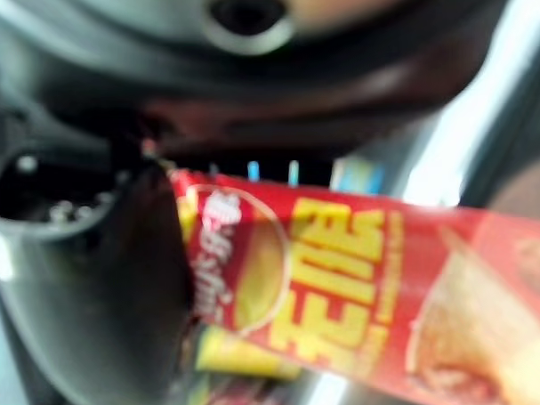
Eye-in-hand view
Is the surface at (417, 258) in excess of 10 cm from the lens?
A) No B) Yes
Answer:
A
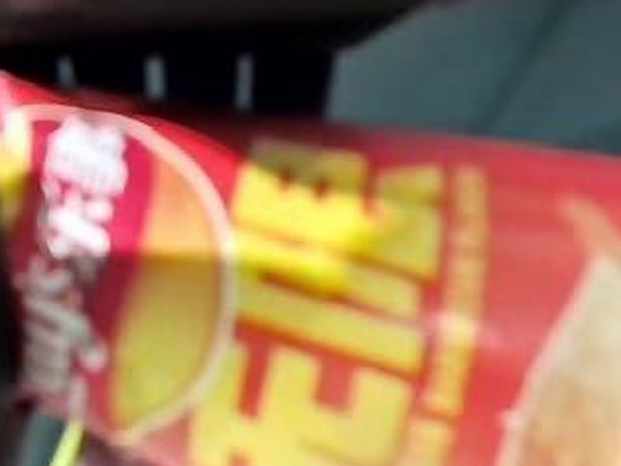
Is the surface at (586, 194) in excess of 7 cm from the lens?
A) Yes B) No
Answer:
A
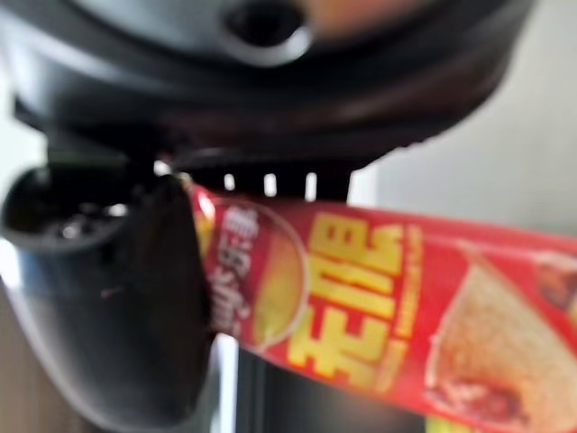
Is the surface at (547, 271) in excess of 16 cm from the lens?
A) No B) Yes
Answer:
A
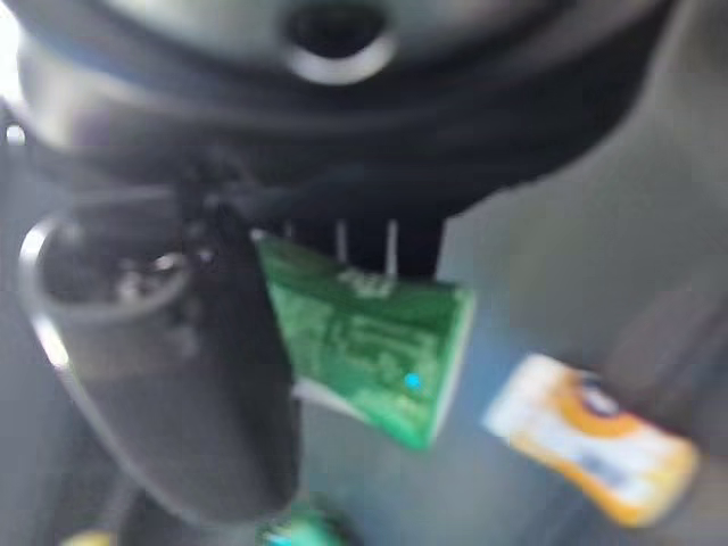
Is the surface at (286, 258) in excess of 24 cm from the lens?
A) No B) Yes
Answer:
A
